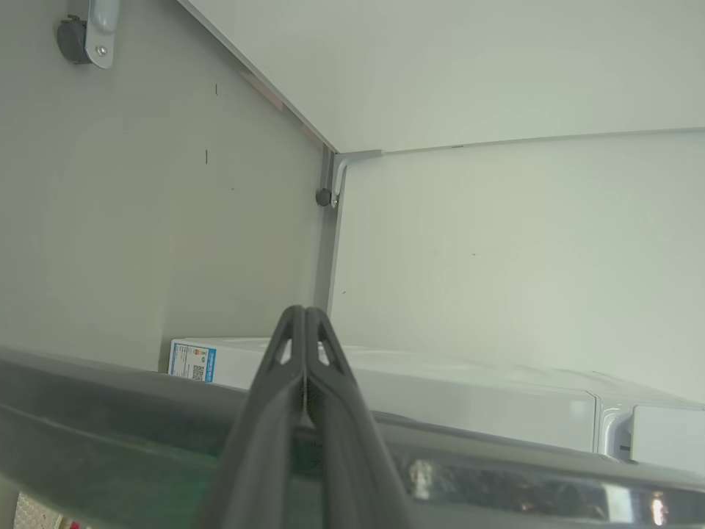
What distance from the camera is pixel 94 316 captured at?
18.91 inches

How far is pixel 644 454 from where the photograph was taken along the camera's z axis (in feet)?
1.086

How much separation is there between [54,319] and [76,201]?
0.163 m

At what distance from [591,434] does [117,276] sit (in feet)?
2.035

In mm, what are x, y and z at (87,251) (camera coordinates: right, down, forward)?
(-377, -18, 466)

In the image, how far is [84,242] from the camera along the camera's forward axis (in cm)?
46.1

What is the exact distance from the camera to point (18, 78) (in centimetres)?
36.9

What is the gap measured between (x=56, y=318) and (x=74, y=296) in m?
0.036

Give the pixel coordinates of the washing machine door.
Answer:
(97, 422)

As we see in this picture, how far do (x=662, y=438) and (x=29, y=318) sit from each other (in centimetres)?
68.1

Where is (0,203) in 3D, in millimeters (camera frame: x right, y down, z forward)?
(-412, -72, 363)

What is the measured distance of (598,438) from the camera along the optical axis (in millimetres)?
355

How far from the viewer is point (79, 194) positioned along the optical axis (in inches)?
17.71

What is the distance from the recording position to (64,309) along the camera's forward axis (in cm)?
43.9

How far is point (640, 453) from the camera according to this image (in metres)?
0.332

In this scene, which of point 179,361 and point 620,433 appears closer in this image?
point 620,433

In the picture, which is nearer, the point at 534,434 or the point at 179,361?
the point at 534,434
